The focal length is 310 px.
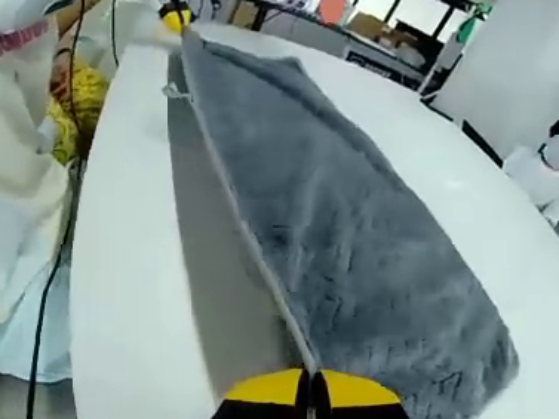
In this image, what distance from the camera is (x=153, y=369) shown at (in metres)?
0.151

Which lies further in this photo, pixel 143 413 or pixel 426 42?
pixel 426 42

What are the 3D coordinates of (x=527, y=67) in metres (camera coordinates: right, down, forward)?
(2.220, -1.363, 1.971)

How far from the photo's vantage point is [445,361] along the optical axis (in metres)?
0.202

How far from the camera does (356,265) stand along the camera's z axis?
0.247m

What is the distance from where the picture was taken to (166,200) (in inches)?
9.84

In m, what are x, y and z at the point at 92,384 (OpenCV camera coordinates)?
(-0.105, 0.092, 0.128)

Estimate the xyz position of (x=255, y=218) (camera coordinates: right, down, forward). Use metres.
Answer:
(-0.019, 0.007, 0.244)

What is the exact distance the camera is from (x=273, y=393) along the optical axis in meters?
0.086

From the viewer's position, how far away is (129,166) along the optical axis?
262mm

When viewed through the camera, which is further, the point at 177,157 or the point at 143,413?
the point at 177,157

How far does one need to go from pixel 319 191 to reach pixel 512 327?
0.980 feet

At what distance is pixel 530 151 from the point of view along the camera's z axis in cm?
142.1

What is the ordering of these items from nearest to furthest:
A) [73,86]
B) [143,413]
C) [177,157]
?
[143,413], [177,157], [73,86]

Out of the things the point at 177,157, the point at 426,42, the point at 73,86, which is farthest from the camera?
the point at 426,42

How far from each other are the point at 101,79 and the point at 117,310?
90.2cm

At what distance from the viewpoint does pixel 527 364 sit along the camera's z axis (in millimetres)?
249

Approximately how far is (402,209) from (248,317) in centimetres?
23.5

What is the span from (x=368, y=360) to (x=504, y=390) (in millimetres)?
186

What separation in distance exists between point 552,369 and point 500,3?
3.348 m

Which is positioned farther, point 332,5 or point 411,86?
point 411,86

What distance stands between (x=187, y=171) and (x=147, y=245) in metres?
0.098

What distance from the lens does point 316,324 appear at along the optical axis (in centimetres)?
19.5
